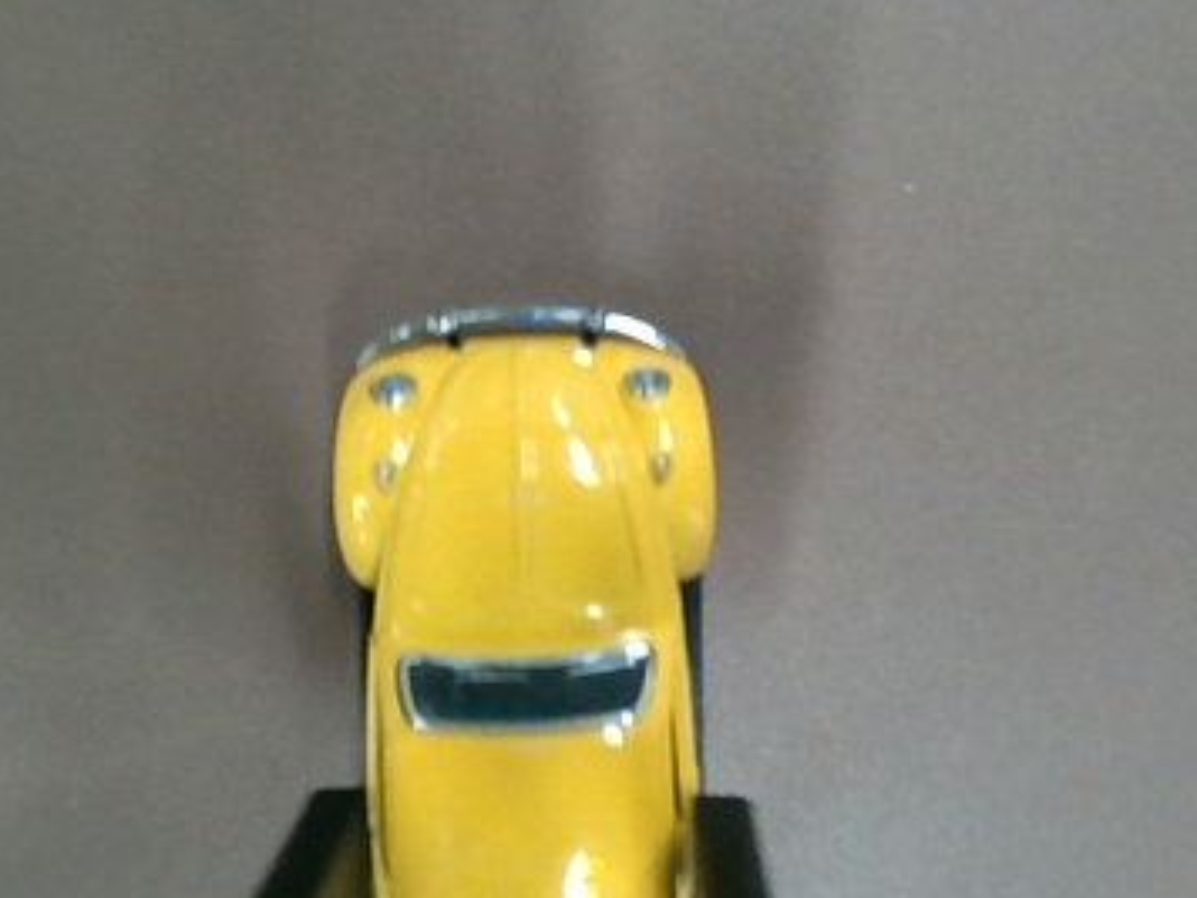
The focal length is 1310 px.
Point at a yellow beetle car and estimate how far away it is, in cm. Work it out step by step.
Pixel: (522, 459)
Edges: (368, 713), (697, 713)
Size in pixels = 697 - 368 = 329 px
Actual size ≈ 3.7 cm
Distance = focal length * actual size / size in pixels = 1310 * 3.7 / 329 = 14.7 cm
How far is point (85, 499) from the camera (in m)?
0.167
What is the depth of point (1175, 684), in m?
0.179
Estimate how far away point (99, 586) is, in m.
0.169
